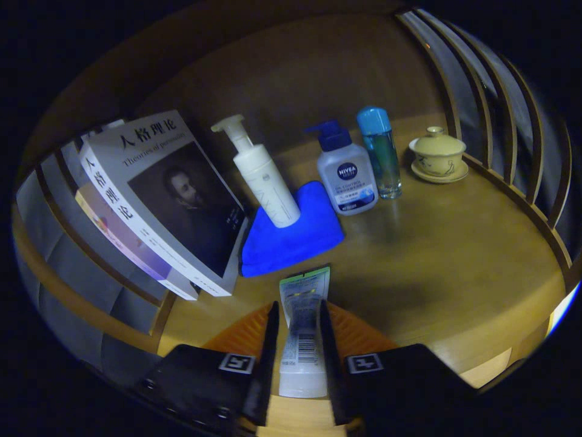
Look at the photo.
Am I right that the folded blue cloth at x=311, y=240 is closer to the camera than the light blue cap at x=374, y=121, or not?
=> No
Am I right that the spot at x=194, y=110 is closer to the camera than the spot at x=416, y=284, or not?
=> No
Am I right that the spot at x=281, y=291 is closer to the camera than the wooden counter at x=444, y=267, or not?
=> No
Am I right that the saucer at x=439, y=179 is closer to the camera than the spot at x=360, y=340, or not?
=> No
